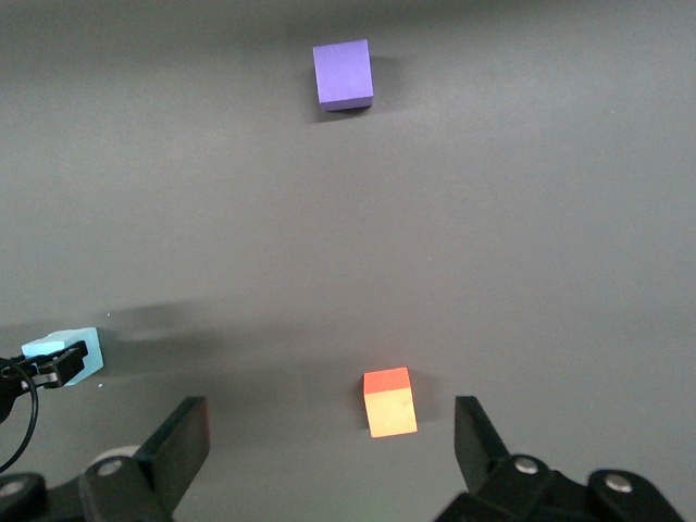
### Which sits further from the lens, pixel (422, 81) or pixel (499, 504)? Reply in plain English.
That's pixel (422, 81).

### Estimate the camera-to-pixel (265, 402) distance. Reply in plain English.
Maybe 24.0 inches.

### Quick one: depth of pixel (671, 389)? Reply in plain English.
Its depth is about 22.9 inches.

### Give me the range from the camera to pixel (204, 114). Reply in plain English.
It's 21.1 inches away.

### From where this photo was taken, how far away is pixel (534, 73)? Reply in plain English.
Estimated at 20.2 inches.

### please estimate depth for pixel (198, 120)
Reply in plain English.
Estimated at 21.2 inches.

